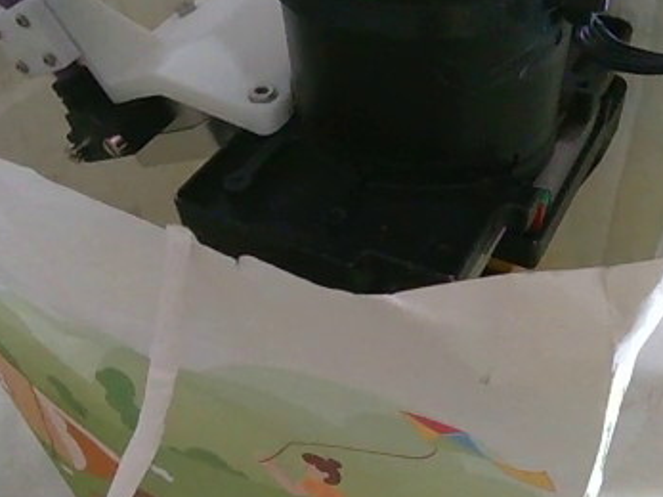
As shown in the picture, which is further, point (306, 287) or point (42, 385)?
point (42, 385)

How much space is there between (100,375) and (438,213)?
0.098 m

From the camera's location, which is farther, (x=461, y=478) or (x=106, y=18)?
(x=106, y=18)

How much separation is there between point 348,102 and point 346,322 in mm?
46

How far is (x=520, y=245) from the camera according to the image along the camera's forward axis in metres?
0.157

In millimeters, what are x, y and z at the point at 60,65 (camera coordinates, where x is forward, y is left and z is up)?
(187, 63, 42)

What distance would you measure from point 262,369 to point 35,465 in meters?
0.307

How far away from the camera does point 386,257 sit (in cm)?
13.9

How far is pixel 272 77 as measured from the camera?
0.171 m

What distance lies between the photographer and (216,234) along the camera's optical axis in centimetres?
15.4

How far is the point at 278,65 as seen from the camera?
0.569ft

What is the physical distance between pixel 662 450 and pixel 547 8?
307mm

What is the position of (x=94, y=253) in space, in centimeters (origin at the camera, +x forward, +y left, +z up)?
(14.4, 4.4, -0.1)

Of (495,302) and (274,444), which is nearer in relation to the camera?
(495,302)

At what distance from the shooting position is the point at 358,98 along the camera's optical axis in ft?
0.465

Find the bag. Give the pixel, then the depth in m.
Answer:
[373,446], 0.144 m

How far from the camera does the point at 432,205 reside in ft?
0.482

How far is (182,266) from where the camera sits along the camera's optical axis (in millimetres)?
131
